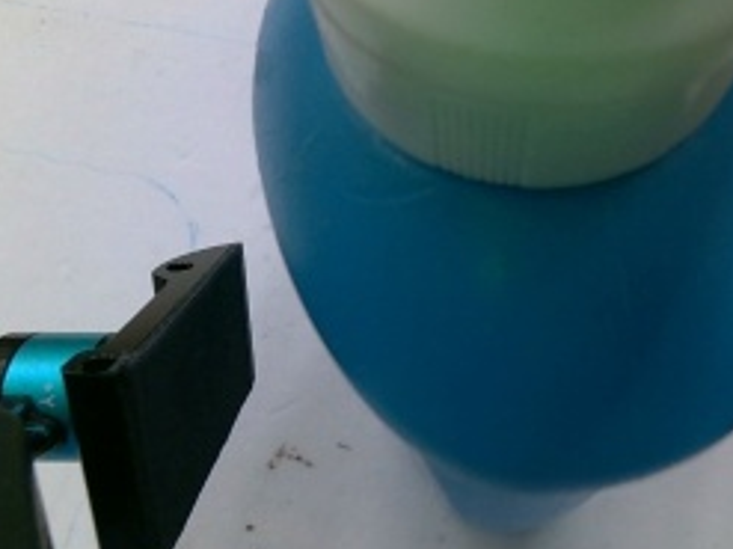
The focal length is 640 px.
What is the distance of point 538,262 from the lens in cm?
8.1

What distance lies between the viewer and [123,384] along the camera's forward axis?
74mm

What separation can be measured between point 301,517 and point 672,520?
0.112 m

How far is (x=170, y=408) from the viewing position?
8.4cm

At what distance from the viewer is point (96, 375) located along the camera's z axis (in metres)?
0.074

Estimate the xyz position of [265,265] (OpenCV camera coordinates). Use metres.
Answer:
(-0.036, -0.003, 0.235)

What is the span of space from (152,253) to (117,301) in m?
0.021

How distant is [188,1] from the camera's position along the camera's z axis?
290 mm

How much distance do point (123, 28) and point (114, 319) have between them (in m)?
0.136

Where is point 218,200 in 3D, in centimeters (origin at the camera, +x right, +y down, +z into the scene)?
(-5.5, -2.8, 24.7)

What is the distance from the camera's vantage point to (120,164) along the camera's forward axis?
0.850 ft

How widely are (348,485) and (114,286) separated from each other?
11.1 centimetres

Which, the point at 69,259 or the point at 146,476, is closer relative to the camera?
the point at 146,476

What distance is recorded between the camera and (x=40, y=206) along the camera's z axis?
25.6 centimetres

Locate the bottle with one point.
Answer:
[538,301]

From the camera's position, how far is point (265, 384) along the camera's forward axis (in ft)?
0.713

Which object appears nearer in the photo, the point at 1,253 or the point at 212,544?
the point at 212,544
